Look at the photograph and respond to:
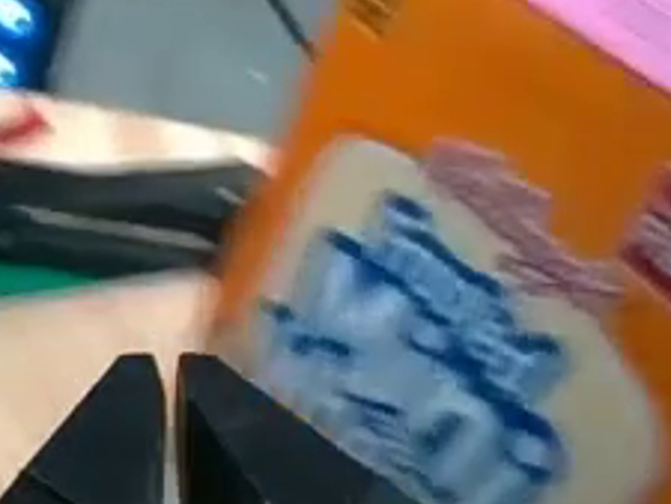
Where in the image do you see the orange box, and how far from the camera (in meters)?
(639, 278), 0.128 meters

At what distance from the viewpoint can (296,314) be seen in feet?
0.54

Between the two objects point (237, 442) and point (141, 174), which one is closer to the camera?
point (237, 442)

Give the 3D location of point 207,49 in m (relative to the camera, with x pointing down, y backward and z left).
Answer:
(-0.606, -2.899, 0.385)

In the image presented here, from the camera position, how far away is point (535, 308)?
137 millimetres

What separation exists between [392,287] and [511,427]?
25 mm

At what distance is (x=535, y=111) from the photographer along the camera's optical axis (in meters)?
0.13

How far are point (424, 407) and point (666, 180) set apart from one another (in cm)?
4.9

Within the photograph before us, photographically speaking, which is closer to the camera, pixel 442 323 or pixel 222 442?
pixel 222 442

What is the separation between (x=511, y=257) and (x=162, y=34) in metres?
2.85

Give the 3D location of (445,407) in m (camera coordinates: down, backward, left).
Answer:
(0.022, -0.149, -0.015)

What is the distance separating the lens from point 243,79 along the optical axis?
2.81 m

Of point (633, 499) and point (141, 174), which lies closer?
point (633, 499)

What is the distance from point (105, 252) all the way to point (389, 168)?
0.38 m

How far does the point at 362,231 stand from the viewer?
0.495ft

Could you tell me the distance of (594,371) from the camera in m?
0.13

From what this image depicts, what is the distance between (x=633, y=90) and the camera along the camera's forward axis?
12.2cm

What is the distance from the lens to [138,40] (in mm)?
2745
